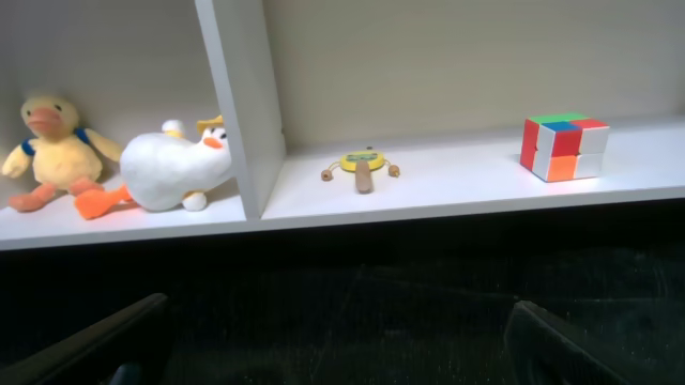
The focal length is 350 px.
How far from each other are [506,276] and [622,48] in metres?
0.33

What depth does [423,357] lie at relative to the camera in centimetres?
27.5

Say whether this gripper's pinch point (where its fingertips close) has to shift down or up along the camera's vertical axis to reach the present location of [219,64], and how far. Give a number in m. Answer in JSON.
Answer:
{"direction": "up", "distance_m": 0.127}

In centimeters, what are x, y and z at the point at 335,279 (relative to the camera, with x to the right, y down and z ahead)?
(-0.5, 8.6, 35.9)

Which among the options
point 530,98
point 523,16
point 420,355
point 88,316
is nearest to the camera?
point 420,355

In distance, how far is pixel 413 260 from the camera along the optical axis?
0.37m

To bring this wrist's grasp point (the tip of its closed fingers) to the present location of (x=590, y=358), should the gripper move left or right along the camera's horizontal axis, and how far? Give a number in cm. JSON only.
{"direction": "right", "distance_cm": 4.9}

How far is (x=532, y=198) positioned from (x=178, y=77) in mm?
410

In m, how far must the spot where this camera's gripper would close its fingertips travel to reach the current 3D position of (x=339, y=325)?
0.23

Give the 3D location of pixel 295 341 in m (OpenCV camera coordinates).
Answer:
(-0.039, 0.126, 0.301)

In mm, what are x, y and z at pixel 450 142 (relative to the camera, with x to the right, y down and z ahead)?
(137, -66, 438)

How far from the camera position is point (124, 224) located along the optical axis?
0.33 metres

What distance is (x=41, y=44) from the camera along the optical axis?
0.41 meters

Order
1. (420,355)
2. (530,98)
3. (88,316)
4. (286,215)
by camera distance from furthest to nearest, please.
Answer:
(530,98), (88,316), (286,215), (420,355)

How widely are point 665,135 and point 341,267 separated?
400mm

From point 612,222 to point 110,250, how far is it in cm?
61.4

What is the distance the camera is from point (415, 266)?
36.4cm

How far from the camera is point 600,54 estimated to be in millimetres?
428

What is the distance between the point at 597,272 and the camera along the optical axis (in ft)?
1.07

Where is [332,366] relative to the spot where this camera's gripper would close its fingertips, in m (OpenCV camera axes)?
(-0.007, 0.105, 0.177)

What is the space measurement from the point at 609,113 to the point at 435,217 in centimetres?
33.0

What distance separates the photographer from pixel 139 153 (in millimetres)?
323

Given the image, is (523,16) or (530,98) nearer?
(523,16)

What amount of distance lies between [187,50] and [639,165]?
498 mm

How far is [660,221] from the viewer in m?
0.37

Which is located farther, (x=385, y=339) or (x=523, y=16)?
(x=523, y=16)
